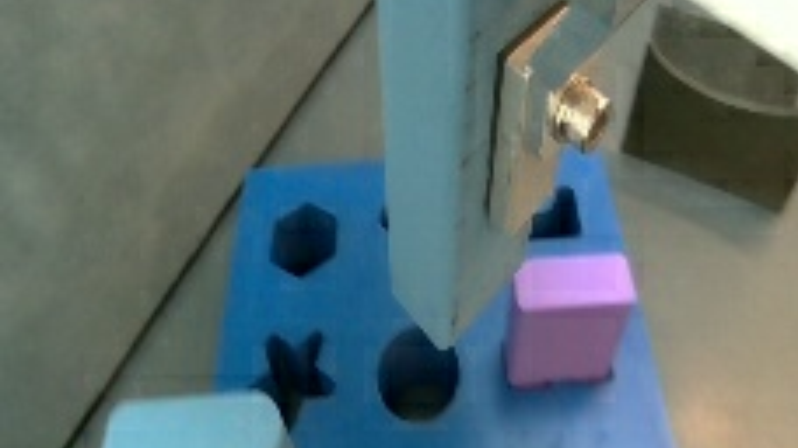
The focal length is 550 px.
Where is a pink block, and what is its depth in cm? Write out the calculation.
Location: (568, 313)
Edges: (512, 320), (624, 320)
Apparent span = 624 - 512 = 112 px
Physical span ≈ 5.1 cm
Distance from the camera = focal length × physical span / apparent span = 550 × 5.1 / 112 = 25.0 cm
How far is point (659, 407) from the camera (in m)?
0.269
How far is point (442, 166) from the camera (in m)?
0.131
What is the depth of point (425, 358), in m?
0.309
